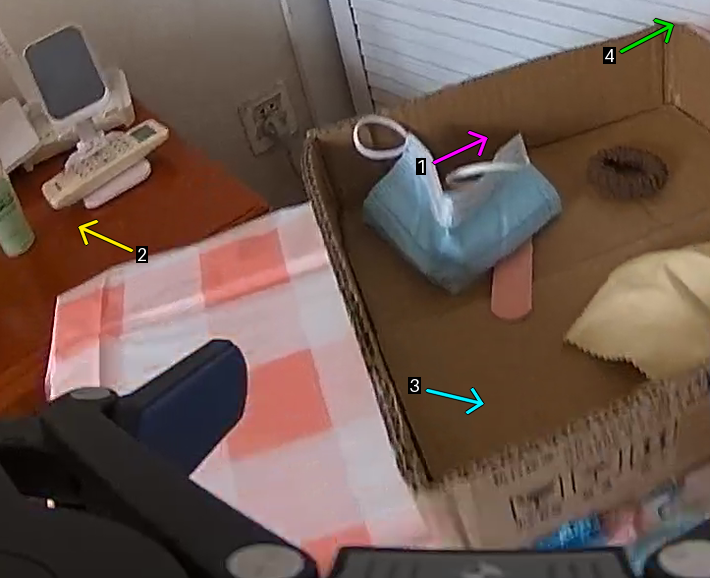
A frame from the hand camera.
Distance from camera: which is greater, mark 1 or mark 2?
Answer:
mark 2
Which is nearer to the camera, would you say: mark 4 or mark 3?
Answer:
mark 3
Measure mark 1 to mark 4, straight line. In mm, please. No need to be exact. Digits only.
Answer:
144
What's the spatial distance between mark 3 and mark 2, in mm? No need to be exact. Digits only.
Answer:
460
